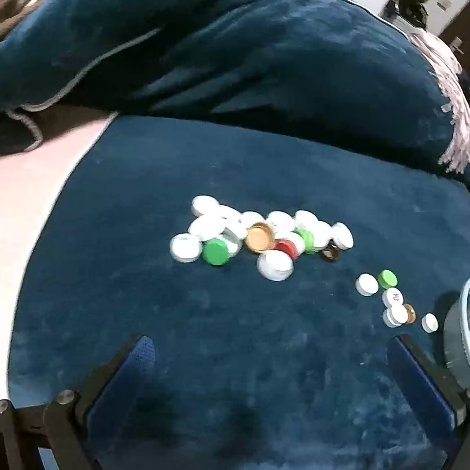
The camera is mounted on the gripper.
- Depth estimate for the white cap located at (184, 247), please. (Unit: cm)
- 30.7 centimeters
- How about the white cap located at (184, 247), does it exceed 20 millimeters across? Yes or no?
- yes
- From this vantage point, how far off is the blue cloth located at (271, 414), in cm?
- 24.8 centimeters
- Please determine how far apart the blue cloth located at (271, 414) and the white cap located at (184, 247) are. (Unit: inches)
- 7.9 inches
